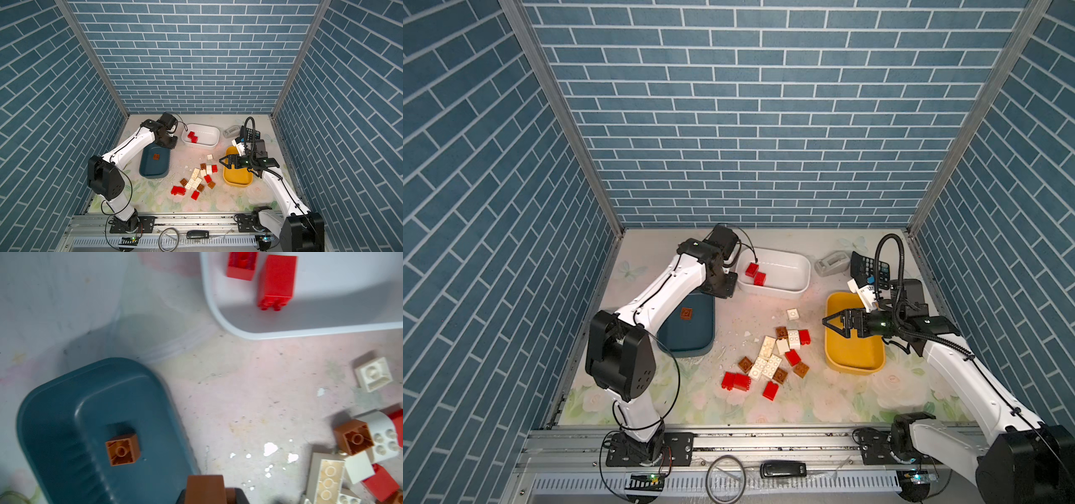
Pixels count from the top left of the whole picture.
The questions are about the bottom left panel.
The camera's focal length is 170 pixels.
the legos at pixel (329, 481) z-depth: 8.0 inches
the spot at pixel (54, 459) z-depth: 8.0 inches
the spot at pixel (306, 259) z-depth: 8.6 inches
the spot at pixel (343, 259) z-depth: 8.4 inches
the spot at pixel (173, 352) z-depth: 9.2 inches
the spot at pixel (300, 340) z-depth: 8.7 inches
